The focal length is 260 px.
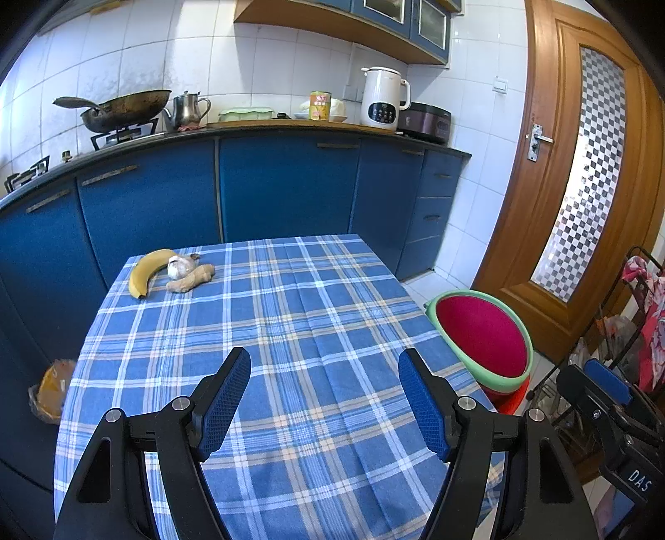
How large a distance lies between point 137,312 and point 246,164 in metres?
0.462

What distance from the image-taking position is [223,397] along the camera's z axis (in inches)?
3.18

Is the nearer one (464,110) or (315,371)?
(315,371)

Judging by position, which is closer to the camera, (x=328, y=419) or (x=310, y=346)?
(x=328, y=419)

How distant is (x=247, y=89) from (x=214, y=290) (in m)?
0.988

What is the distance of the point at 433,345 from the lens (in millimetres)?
338

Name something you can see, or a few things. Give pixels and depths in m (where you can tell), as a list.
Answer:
- garlic bulb (180, 266): 0.395 m
- wok (125, 109)
- yellow banana (146, 271): 0.387 m
- kettle (383, 98): 0.826 m
- bag (50, 391)
- blue checked table (291, 332): 0.339 m

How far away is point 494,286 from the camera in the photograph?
113.4 cm

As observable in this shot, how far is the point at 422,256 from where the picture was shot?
1.397 meters

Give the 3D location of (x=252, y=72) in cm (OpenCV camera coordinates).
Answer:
(-32.6, -92.7, 80.8)

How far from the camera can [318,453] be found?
0.686 ft

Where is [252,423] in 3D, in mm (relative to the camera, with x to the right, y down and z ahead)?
(-76, 144, 227)

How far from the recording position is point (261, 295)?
396 millimetres

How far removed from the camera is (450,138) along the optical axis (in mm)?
1169

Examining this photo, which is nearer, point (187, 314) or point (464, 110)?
point (187, 314)

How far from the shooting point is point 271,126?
56.5 cm

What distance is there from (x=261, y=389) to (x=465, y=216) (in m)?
1.421

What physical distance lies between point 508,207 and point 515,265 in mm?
281
